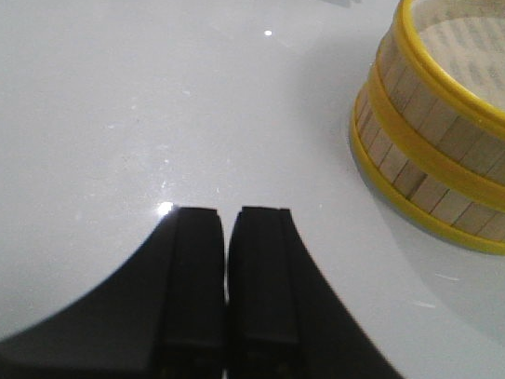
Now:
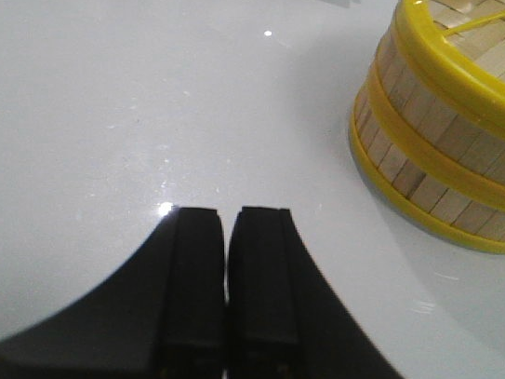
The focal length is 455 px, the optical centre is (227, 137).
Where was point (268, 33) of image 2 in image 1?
[268, 32]
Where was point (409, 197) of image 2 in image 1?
[410, 198]
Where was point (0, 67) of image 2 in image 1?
[0, 66]
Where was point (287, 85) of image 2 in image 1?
[288, 85]
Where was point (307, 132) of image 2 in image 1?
[307, 132]
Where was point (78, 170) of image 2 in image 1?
[78, 170]
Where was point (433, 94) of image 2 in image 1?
[434, 95]
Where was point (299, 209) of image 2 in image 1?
[300, 209]
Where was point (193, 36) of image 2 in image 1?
[194, 36]
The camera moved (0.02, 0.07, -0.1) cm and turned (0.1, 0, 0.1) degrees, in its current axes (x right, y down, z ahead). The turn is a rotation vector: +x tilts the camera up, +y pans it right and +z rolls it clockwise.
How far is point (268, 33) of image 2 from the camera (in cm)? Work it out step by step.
In image 1: (268, 32)
Lens distortion: small
With the camera's turn undone = (268, 32) rotated by (-0.1, 0, -0.1) degrees = (268, 33)
Parallax in x = 268 - 268 = 0 px, too small to triangulate
Depth by eye: about 53.5 cm
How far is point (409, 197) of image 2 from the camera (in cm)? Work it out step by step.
In image 1: (410, 198)
Lens distortion: small
With the camera's turn undone = (410, 198) rotated by (-0.1, 0, -0.1) degrees = (410, 198)
Parallax in x = 410 - 409 = 1 px, too small to triangulate
Depth by eye: about 37.4 cm
